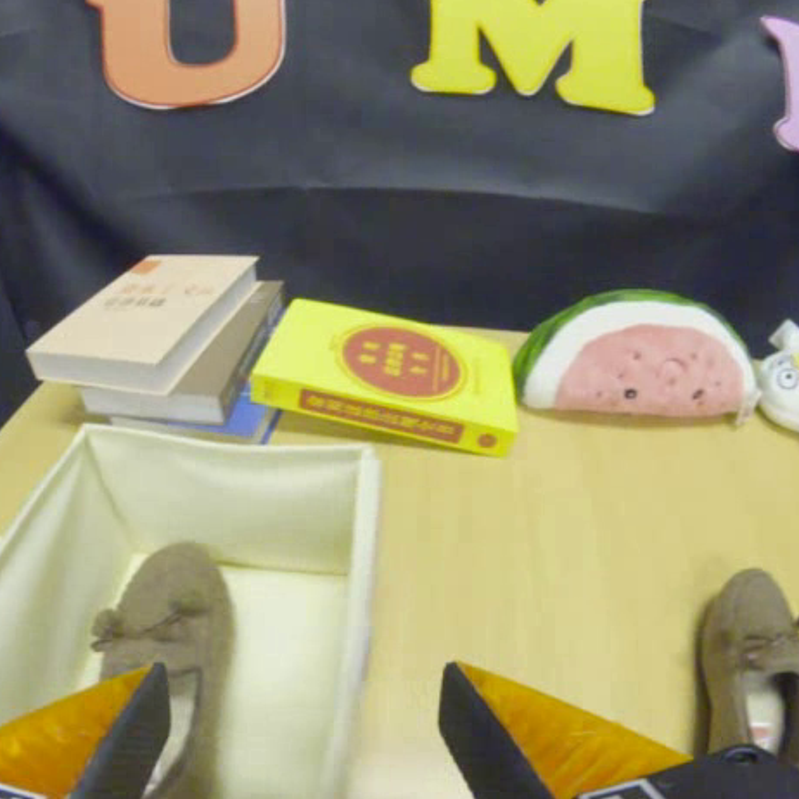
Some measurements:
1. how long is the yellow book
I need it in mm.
Estimated 264 mm.
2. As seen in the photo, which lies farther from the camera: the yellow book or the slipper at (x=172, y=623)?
It would be the yellow book.
